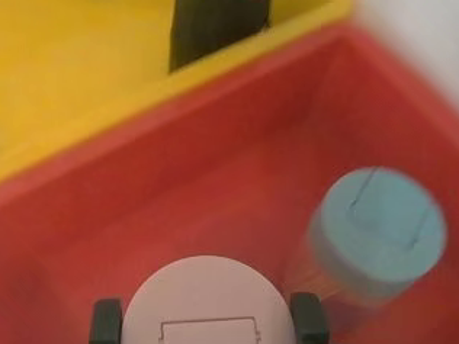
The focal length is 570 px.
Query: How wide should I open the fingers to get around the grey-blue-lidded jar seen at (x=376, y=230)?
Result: about 5 cm
